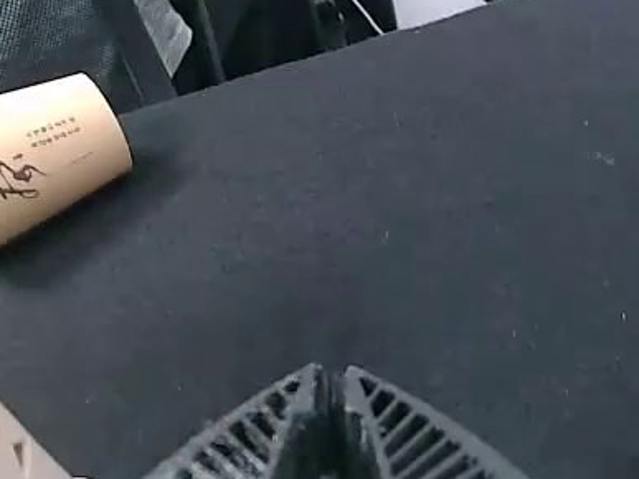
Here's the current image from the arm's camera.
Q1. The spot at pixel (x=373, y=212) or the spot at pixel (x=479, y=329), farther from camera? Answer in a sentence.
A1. Of the spot at pixel (x=373, y=212) and the spot at pixel (x=479, y=329), the camera is farther from the spot at pixel (x=373, y=212).

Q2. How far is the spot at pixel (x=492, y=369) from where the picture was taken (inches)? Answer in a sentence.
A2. Looking through the camera, the spot at pixel (x=492, y=369) is about 8.9 inches away.

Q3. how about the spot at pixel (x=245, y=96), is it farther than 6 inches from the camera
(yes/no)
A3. yes

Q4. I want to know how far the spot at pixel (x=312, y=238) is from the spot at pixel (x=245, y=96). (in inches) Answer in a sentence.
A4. In the real scene, the spot at pixel (x=312, y=238) and the spot at pixel (x=245, y=96) are separated by 4.8 inches, point to point.

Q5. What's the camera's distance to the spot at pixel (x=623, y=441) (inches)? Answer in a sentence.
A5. The spot at pixel (x=623, y=441) lies at roughly 7.8 inches from the camera.

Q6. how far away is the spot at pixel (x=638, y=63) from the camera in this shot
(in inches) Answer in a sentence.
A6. Relative to the camera, the spot at pixel (x=638, y=63) sits at a depth of 12.1 inches.

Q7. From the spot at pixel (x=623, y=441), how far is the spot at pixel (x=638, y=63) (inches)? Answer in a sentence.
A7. The distance from the spot at pixel (x=623, y=441) to the spot at pixel (x=638, y=63) is 7.0 inches.

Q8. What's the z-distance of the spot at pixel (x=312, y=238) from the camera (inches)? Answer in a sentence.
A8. The camera is separated from the spot at pixel (x=312, y=238) by 11.6 inches.

